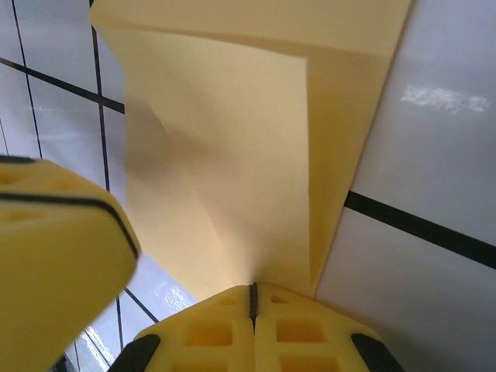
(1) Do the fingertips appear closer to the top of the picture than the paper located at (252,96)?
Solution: no
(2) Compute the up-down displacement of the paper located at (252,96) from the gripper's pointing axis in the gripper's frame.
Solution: up by 5.9 centimetres
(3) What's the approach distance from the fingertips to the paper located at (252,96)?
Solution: roughly 1.0 centimetres
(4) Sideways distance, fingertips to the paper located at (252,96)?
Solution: left by 0.1 centimetres
